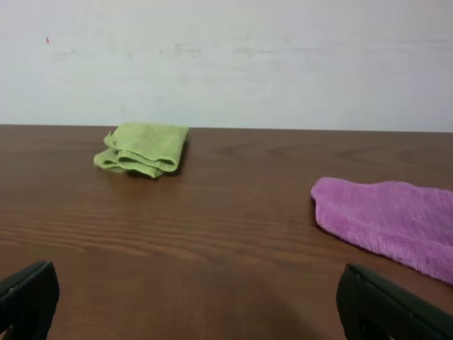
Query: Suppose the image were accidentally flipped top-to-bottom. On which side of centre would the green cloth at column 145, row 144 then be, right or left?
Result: left
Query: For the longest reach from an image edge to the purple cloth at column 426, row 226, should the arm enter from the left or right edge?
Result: left
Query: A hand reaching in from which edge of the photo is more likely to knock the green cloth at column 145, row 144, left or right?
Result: left
